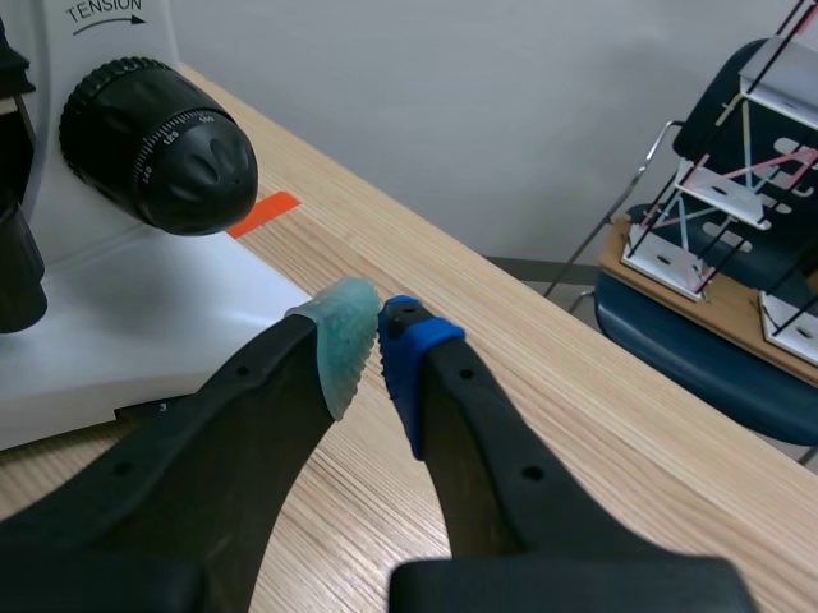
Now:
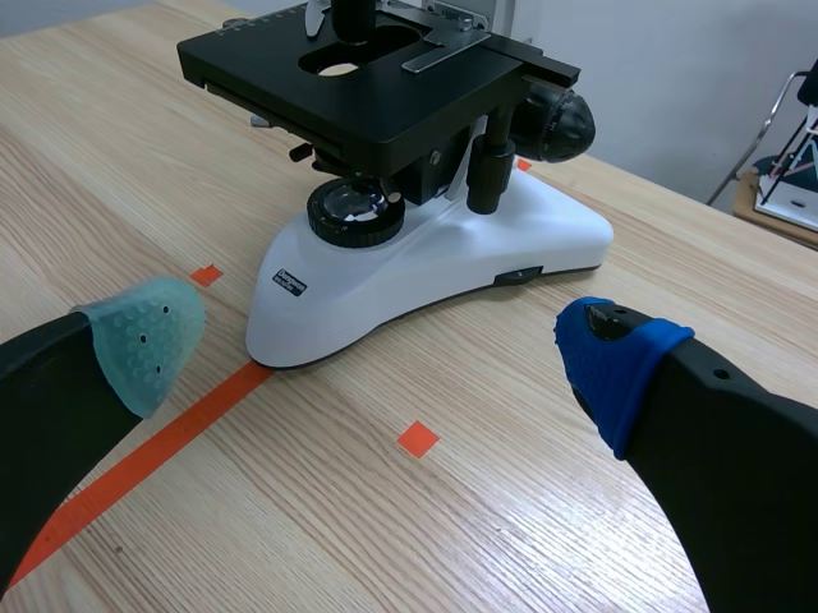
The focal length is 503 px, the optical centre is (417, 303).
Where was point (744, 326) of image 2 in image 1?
hidden
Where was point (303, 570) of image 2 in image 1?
out of view
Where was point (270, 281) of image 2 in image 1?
out of view
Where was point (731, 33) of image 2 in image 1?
[614, 71]
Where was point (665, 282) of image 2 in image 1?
hidden
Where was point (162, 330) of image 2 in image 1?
on the gripper
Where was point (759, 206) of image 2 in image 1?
[626, 258]
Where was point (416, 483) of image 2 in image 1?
out of view
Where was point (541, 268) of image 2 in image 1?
hidden
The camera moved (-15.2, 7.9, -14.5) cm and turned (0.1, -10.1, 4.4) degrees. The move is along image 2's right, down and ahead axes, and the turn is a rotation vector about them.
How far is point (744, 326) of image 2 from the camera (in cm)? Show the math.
Match in image 1: hidden, so can't triangulate
Estimated depth ≈ 40.2 cm
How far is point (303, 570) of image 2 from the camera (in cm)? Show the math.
Match in image 1: out of view, so can't triangulate
Estimated depth ≈ 26.0 cm
